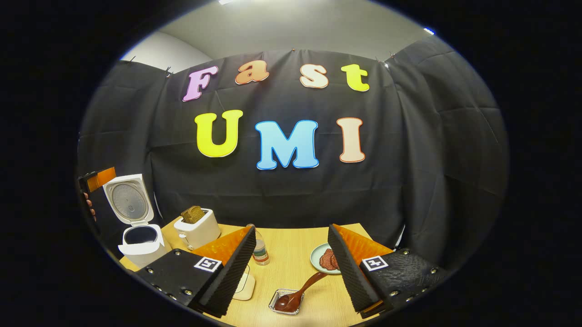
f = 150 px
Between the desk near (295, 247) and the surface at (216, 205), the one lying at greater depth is the surface at (216, 205).
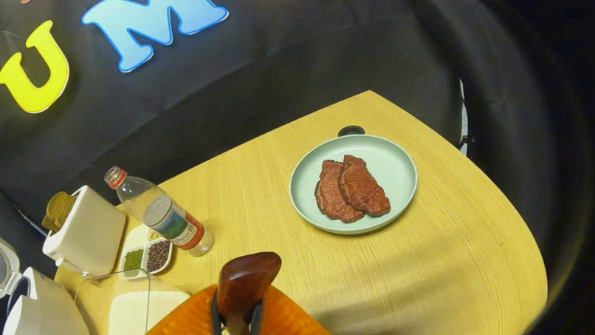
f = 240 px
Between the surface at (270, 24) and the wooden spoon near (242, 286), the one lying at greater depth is the surface at (270, 24).
